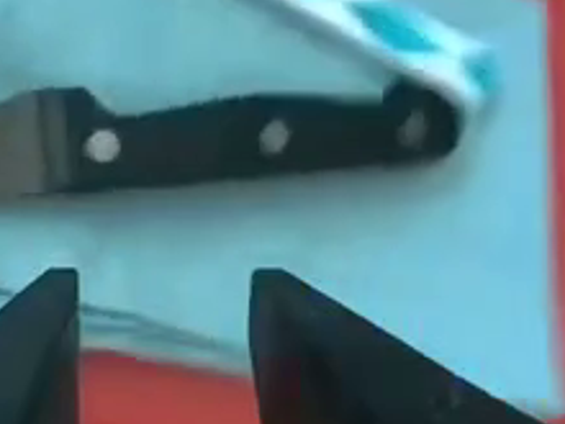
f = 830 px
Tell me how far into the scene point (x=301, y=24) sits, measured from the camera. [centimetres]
20.1 centimetres

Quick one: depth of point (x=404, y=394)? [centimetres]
7.5 centimetres

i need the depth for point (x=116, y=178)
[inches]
6.7 inches

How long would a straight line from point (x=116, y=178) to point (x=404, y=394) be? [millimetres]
107 millimetres

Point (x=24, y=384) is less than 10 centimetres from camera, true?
yes

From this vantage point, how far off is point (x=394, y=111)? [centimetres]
21.2 centimetres

